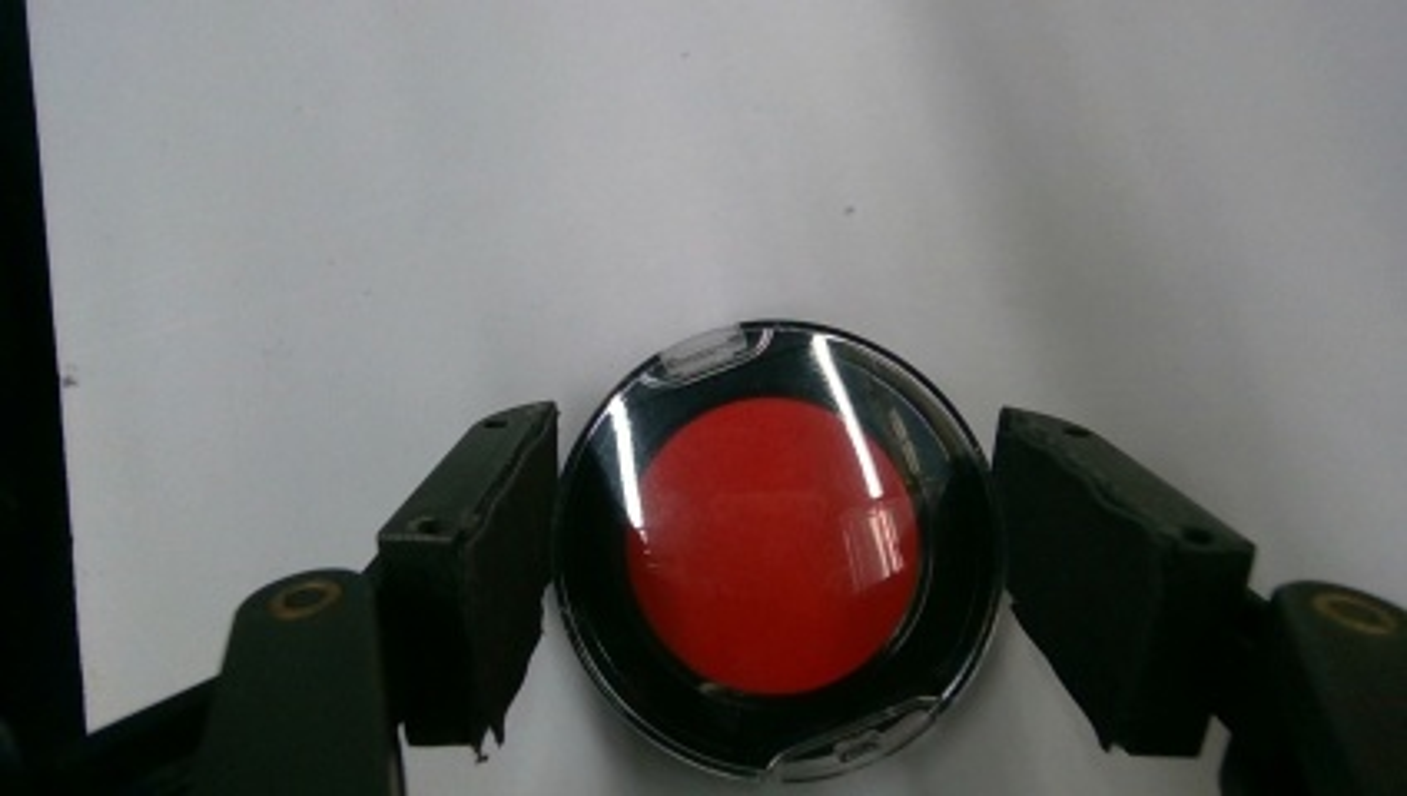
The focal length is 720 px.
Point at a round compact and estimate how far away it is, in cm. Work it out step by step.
Location: (778, 538)
Opposite edges: (555, 550), (1000, 550)
Apparent size = 1000 - 555 = 445 px
Real size ≈ 5.1 cm
Distance = focal length × real size / apparent size = 720 × 5.1 / 445 = 8.3 cm
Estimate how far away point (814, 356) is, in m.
0.088
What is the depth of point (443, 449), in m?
0.114
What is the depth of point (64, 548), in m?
0.113
